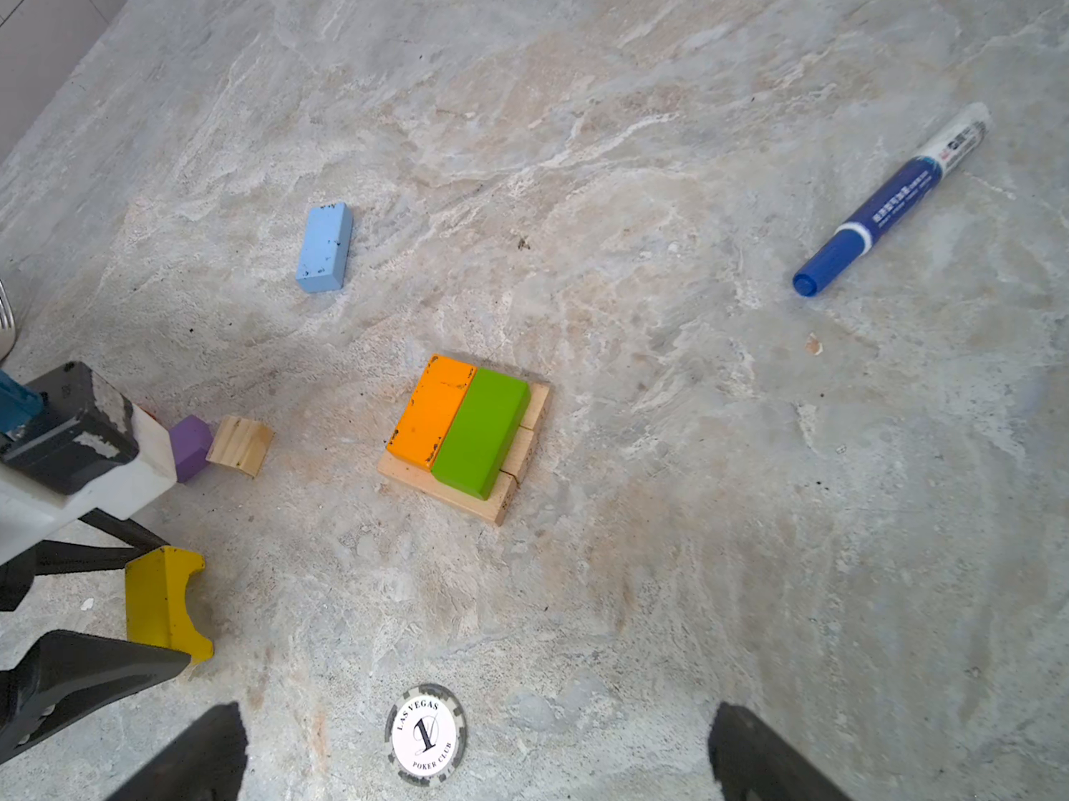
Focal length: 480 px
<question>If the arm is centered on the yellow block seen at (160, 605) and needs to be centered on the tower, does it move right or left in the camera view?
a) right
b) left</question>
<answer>a</answer>
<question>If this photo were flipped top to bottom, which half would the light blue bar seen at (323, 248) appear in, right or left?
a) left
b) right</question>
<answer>a</answer>
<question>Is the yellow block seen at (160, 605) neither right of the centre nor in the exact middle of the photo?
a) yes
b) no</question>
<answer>a</answer>
